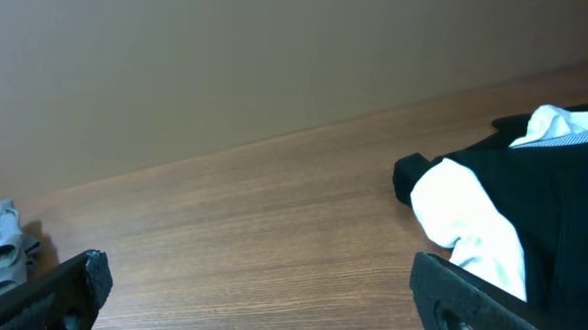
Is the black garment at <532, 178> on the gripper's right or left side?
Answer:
Right.
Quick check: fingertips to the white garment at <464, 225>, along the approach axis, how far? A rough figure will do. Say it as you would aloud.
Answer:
Sixteen centimetres.
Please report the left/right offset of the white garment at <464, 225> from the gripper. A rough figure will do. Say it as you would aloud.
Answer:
Eighteen centimetres right.
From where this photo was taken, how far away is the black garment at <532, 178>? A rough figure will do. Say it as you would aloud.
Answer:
Thirty-two centimetres.
